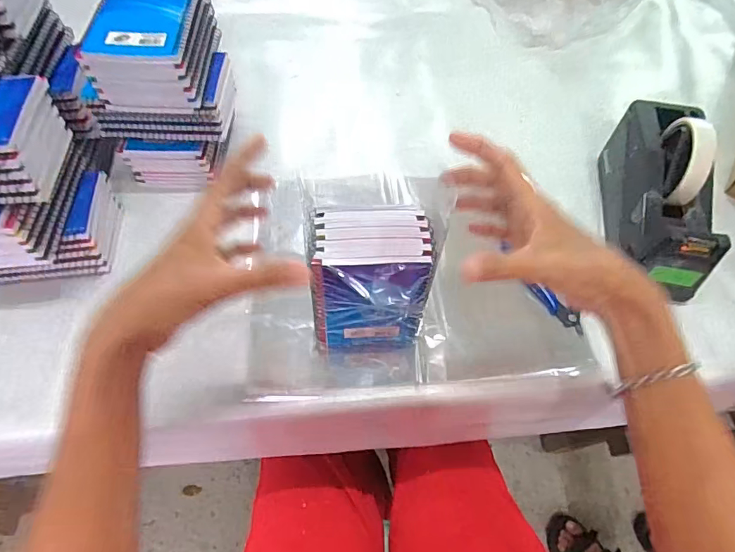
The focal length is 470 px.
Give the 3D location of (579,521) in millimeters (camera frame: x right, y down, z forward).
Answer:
(480, 554, 1067)

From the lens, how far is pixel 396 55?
697 mm

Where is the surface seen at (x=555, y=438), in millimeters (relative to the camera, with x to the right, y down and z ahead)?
(450, 389, 1129)

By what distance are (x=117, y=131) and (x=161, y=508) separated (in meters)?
0.90

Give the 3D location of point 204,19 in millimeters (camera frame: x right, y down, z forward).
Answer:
(-160, -252, 464)

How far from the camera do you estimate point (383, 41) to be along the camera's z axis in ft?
2.34

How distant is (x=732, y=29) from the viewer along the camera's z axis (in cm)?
70.9

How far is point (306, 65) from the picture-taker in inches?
26.17

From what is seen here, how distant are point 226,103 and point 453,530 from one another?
547 mm

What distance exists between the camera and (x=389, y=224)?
371mm

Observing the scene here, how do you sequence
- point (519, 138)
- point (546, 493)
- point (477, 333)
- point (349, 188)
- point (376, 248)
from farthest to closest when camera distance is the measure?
1. point (546, 493)
2. point (519, 138)
3. point (349, 188)
4. point (477, 333)
5. point (376, 248)

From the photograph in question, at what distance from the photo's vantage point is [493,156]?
0.34 meters

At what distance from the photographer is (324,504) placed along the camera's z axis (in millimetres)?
563

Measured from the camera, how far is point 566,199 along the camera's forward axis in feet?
1.83

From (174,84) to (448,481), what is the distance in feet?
1.75

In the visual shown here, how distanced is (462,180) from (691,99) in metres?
0.48

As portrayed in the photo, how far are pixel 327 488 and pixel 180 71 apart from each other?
0.48 m

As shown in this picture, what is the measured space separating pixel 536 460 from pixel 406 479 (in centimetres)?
66.9

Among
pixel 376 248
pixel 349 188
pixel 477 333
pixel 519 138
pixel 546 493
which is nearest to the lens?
pixel 376 248

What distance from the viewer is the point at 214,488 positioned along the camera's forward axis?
3.572 feet

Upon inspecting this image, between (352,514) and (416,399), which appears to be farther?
(352,514)

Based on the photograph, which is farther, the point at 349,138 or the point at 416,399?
the point at 349,138

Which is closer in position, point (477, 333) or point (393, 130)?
point (477, 333)
